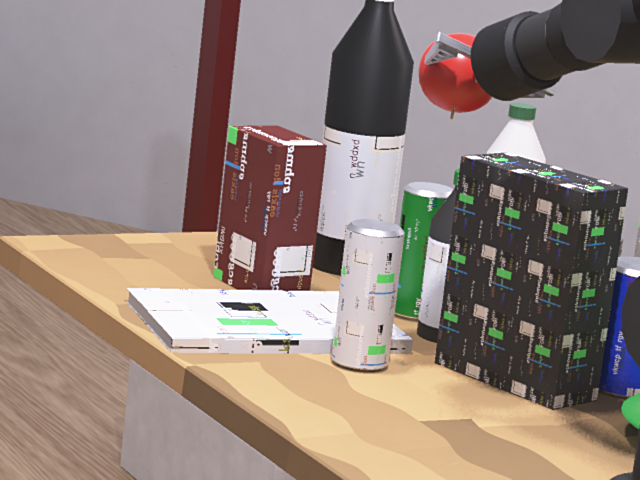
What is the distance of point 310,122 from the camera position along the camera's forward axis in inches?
210.54

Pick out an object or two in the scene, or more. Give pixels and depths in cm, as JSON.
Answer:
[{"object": "can", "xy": [367, 295], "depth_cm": 195.1}, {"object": "box", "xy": [269, 209], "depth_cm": 214.8}]

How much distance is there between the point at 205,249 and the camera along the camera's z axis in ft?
7.726

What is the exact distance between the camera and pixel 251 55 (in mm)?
5384

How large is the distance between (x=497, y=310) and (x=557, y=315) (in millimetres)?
71

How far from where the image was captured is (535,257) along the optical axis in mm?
1924

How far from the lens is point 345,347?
1.967 metres

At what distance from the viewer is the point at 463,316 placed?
1994 millimetres

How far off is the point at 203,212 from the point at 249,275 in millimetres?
1606

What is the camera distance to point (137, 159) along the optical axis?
18.275 ft

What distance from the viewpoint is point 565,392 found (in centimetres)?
193.0

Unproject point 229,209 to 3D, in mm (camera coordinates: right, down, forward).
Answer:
(-93, -31, 2211)

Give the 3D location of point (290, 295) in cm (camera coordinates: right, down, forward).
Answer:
(-3.0, 5.6, 215.1)

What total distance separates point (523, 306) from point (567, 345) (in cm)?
5.6

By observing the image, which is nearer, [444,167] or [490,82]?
[490,82]

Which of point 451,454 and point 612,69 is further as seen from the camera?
point 612,69

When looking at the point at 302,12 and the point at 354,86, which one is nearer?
the point at 354,86

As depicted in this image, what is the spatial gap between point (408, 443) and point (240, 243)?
465 millimetres
